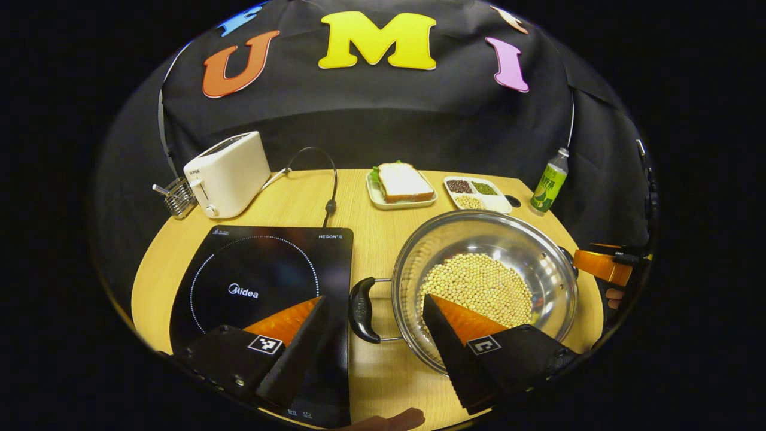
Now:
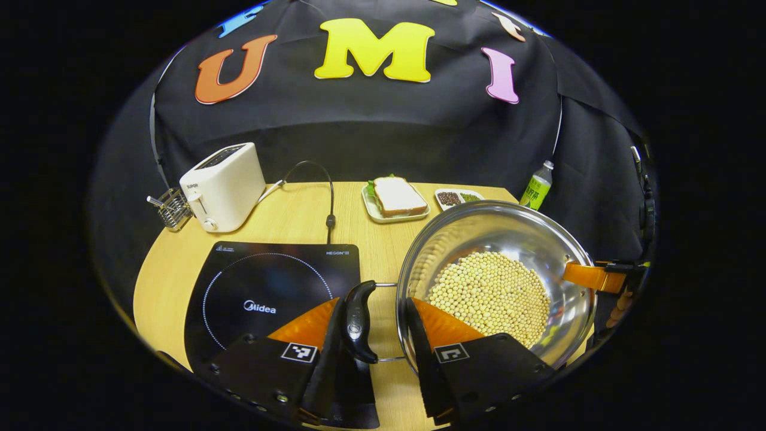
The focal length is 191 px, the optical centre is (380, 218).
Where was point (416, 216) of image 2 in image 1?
[421, 202]
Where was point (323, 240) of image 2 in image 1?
[320, 224]
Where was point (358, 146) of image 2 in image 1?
[364, 134]
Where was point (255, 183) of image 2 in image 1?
[259, 171]
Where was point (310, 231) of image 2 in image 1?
[310, 216]
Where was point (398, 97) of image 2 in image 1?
[404, 84]
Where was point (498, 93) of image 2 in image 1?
[506, 81]
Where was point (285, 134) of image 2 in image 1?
[291, 123]
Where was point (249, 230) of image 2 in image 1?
[250, 215]
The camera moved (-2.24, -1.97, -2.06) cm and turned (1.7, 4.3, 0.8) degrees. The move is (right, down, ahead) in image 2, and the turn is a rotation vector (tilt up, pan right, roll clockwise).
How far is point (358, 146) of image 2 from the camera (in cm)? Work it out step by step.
In image 1: (364, 134)
Lens distortion: too large to triangulate
Estimated depth ≈ 53.0 cm
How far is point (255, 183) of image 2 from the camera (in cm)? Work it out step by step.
In image 1: (259, 171)
Lens distortion: too large to triangulate
Estimated depth ≈ 40.2 cm
